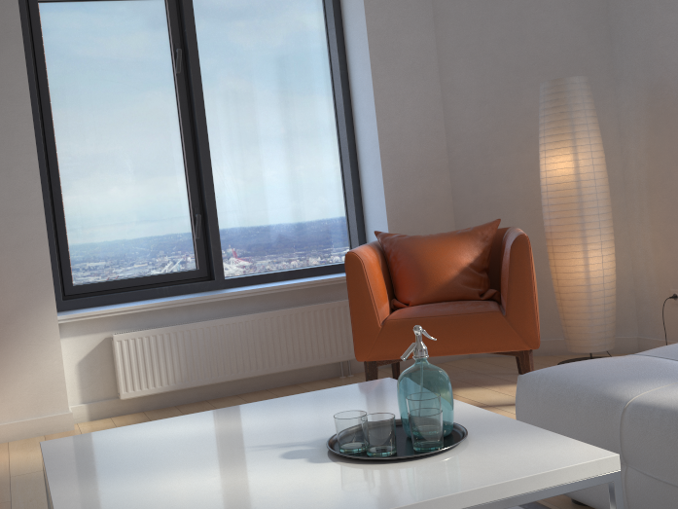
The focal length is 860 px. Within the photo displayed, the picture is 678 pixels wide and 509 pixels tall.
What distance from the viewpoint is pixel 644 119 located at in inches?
186

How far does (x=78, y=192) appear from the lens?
495 centimetres

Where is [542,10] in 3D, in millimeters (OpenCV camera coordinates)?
(1167, -1405, 5022)

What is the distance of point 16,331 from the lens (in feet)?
14.4

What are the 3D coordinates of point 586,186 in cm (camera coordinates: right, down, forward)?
(127, -35, 452)

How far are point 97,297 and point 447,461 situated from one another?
344 centimetres

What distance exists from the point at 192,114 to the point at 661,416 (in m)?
3.62

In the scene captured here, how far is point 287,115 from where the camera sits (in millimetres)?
5420

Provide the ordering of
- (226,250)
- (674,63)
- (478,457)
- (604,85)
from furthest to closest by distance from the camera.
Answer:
(226,250) → (604,85) → (674,63) → (478,457)

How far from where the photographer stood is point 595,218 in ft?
14.9

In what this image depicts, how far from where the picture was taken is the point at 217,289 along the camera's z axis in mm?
5132

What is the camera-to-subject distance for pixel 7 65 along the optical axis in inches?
172

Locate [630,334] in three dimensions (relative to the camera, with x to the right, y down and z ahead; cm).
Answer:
(166, 45, 500)

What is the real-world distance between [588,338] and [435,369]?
281cm

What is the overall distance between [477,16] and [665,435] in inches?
138

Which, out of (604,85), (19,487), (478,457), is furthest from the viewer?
(604,85)

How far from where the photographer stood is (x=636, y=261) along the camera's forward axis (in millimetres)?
4925

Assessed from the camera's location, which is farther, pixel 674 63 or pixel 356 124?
pixel 356 124

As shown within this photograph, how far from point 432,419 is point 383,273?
2647 millimetres

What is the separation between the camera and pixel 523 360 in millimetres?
4080

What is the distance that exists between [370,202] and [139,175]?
1.42 meters

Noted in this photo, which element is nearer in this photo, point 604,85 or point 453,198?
point 604,85

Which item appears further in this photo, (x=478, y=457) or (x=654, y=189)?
(x=654, y=189)
